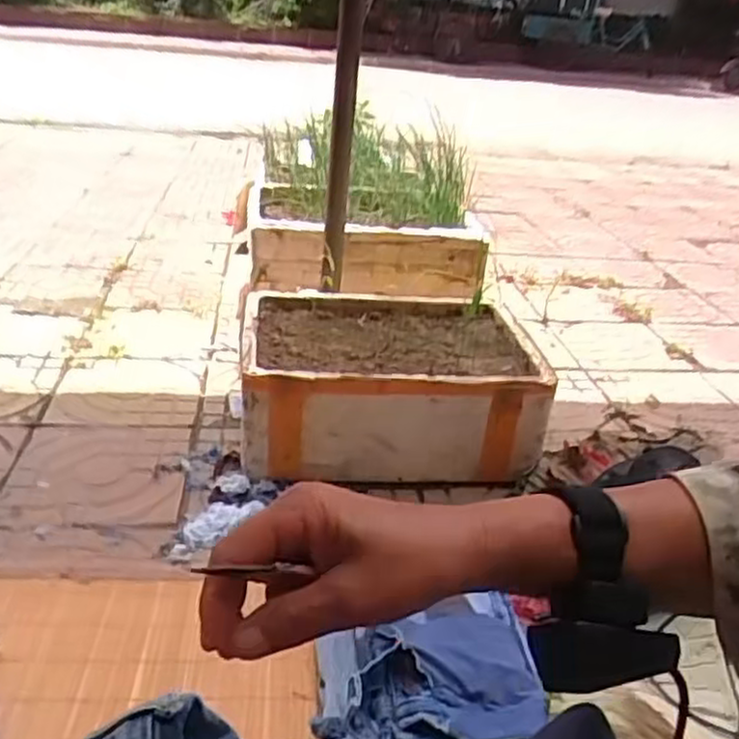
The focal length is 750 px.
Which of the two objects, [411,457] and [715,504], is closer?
[715,504]

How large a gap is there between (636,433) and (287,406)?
75.7 cm

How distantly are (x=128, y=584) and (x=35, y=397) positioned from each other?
630mm

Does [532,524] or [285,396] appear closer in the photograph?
[532,524]

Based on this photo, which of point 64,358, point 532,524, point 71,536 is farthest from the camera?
point 64,358

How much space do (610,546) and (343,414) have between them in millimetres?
922

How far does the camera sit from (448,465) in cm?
132.3

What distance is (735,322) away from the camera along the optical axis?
2205 millimetres

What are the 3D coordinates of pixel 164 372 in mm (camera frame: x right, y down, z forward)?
(-454, 7, 1656)

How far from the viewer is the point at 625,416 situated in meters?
1.64

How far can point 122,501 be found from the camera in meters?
1.25

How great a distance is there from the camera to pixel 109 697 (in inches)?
35.55

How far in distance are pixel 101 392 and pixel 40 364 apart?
0.22m

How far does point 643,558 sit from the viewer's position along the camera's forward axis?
0.36 meters

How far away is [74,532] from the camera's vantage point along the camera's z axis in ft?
3.81

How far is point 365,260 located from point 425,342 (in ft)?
1.21

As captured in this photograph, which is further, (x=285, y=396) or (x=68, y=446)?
(x=68, y=446)

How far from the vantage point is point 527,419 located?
1286 mm

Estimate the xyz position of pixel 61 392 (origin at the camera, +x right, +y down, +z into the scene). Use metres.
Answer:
(-0.644, 0.047, 1.561)

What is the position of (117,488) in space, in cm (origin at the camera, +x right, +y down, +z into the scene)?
(-43.2, 20.4, 127.9)

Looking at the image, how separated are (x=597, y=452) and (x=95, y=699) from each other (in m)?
0.93

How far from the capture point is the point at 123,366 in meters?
1.68

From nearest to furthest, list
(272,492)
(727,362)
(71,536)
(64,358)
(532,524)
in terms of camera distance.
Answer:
(532,524) → (71,536) → (272,492) → (64,358) → (727,362)
